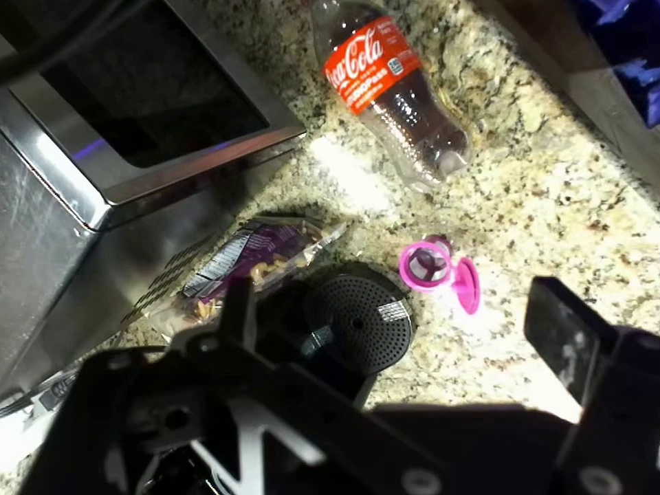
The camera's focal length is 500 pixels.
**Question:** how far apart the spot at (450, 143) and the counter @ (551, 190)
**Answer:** About 10.7 centimeters

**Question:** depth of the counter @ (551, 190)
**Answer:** About 46.5 centimeters

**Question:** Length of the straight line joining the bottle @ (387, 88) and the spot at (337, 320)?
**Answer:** About 26.7 centimeters

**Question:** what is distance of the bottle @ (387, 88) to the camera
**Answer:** About 41.7 centimeters

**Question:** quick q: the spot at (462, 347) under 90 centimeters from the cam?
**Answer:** Yes

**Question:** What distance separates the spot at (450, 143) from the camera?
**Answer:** About 43.3 centimeters

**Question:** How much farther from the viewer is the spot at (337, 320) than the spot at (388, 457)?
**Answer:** About 49.8 centimeters

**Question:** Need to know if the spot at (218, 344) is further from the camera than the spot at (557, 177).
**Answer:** No

